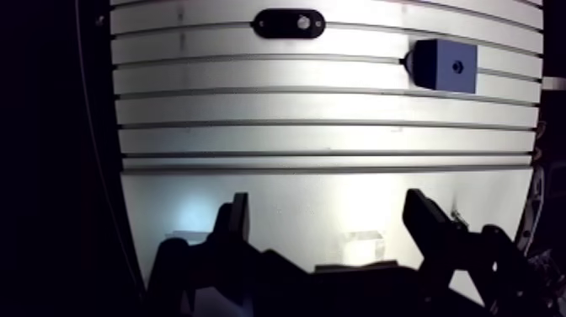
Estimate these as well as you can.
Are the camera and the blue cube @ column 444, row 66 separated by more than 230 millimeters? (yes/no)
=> yes
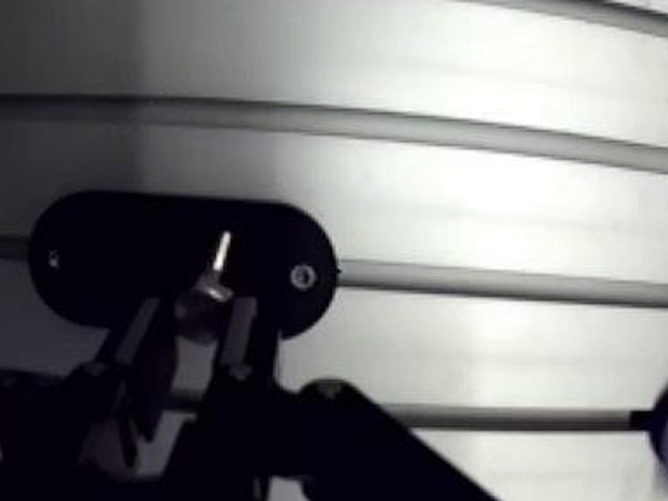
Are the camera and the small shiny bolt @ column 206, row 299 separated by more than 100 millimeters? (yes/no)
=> yes
